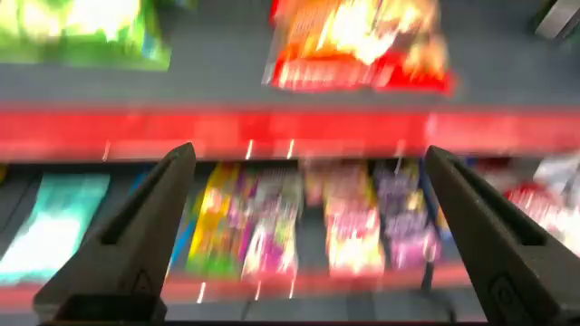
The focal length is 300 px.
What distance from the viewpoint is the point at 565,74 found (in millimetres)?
341

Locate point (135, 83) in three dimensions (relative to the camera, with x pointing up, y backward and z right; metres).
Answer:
(0.077, -0.271, -0.140)

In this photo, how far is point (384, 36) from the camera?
270 mm

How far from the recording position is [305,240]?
0.630m

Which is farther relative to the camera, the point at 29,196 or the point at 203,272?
the point at 29,196

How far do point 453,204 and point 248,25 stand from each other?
33.1cm

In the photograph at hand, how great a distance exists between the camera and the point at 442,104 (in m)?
0.281

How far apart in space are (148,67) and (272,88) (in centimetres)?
12.4

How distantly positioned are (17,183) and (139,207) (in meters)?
0.840

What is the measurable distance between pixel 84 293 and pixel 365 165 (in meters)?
0.722

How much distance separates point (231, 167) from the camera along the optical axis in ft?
2.359

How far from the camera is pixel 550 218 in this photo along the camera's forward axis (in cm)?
68.2

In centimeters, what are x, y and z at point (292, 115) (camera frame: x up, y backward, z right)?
(4.6, -26.1, 0.2)

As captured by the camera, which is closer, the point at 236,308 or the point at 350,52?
the point at 350,52

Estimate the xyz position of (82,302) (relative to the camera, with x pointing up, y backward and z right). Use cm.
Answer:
(-2.8, -6.3, -4.4)

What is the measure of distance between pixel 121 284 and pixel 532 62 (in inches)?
18.19

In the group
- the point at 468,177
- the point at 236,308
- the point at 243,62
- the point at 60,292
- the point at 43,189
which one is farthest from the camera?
the point at 236,308

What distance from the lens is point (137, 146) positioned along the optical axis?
0.853 feet

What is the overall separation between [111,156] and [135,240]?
218mm

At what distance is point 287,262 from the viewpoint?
1.911 ft

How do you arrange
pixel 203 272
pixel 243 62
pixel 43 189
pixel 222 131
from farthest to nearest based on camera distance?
1. pixel 43 189
2. pixel 203 272
3. pixel 243 62
4. pixel 222 131

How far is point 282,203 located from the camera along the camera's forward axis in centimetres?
66.1

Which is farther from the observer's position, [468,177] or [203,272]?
[203,272]
